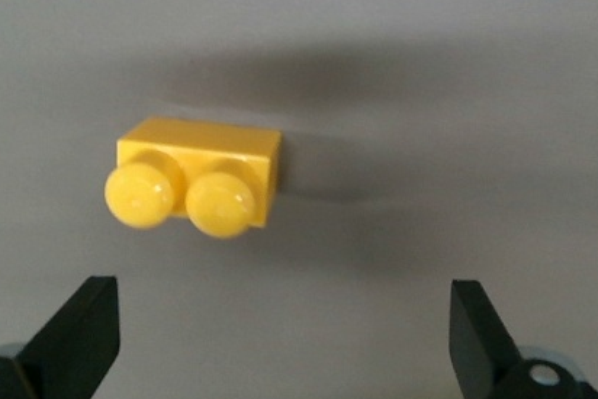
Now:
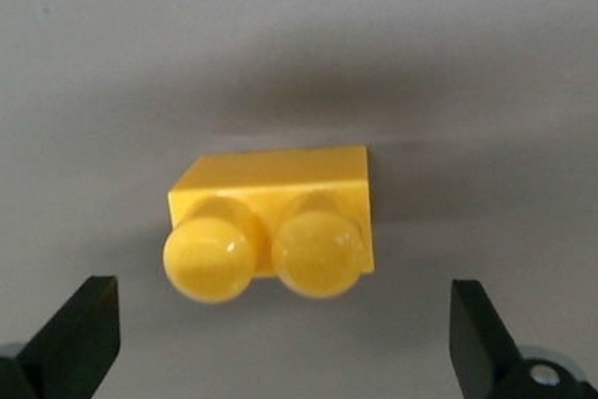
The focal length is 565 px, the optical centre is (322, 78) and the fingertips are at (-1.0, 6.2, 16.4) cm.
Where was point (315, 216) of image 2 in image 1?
[224, 177]
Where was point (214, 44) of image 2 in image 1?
[176, 30]
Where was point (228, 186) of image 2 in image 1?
[164, 143]
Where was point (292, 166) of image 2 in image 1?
[217, 136]
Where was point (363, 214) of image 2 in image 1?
[261, 181]
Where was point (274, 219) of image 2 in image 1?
[194, 174]
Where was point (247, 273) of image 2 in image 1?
[166, 210]
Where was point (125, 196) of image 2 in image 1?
[84, 136]
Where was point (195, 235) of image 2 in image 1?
[132, 175]
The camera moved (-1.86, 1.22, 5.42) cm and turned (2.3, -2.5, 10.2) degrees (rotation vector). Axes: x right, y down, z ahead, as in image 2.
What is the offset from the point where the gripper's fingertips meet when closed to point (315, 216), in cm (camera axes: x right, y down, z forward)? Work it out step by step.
Same point in image 1: (224, 177)
Lens distortion: small
Without the rotation = (224, 177) rotated by (-2.3, 2.5, -10.2) degrees = (269, 213)
Shift in x = 269 - 315 = -46 px
Pixels from centre = 269 - 322 = -53 px
Depth = (focal length · move right - pixels from centre · move ahead) / shift = (565 · (-1.86) - (-53) · 5.42) / (-46) = (-1050.9 - (-287.26)) / (-46) = -763.64 / (-46) = 16.6 cm
Right of the camera = (x - centre x) · depth / focal length = (315 - 322) · 16.6 / 565 = -0.2 cm
Down from the camera = (y - centre y) · depth / focal length = (216 - 78) · 16.6 / 565 = 4.1 cm
Offset = (right, down, depth) - fingertips = (-0.2, 4.1, 16.6) - (-1.0, 6.2, 16.4) = (0.8, -2.1, 0.2) cm
Is that point where the fingertips would close? no
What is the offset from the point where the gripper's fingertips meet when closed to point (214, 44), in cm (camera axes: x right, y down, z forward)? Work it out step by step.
Same point in image 1: (176, 30)
Lens distortion: small
Without the rotation = (176, 30) rotated by (-2.3, 2.5, -10.2) degrees = (198, 77)
Shift in y = 77 - 44 = 33 px
Pixels from centre = 77 - 78 = -1 px
Depth = (focal length · move down - pixels from centre · move ahead) / shift = (565 · 1.22 - (-1) · 5.42) / 33 = (689.3 - (-5.42)) / 33 = 694.72 / 33 = 21.1 cm
Right of the camera = (x - centre x) · depth / focal length = (214 - 322) · 21.1 / 565 = -4.0 cm
Down from the camera = (y - centre y) · depth / focal length = (44 - 78) · 21.1 / 565 = -1.3 cm
Offset = (right, down, depth) - fingertips = (-4.0, -1.3, 21.1) - (-1.0, 6.2, 16.4) = (-3.0, -7.5, 4.7) cm
Is that point where the fingertips would close? no
